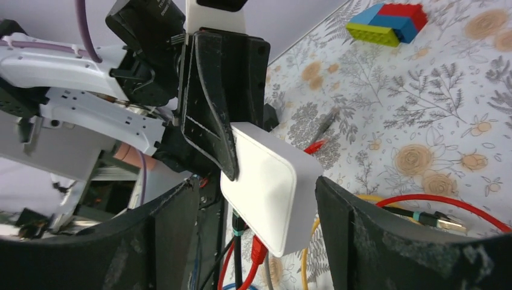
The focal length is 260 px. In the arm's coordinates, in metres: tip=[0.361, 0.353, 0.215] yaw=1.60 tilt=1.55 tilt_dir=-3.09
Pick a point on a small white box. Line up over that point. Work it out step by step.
Small white box: pixel (269, 194)
Spot straight below the gripper: (280, 192)
Gap right in the image ≈ -0.014 m
Gap up in the image ≈ 0.005 m
Image right, in the arm's axes = (cos(yaw), sin(yaw)) = (cos(1.60), sin(1.60)) = (-0.029, 1.000)
Image up, in the arm's axes = (-sin(yaw), cos(yaw)) = (-1.000, -0.029)
Move = gap right * image right + gap up * image up = -0.014 * (-0.029, 1.000) + 0.005 * (-1.000, -0.029) = (-0.005, -0.014) m
Target = tip + move = (0.361, 0.353) + (-0.005, -0.014) = (0.356, 0.339) m
Distance to move = sqrt((-0.005)^2 + (-0.014)^2) = 0.015 m
Lined up to begin with (within 0.02 m)? 0.015 < 0.02, so yes
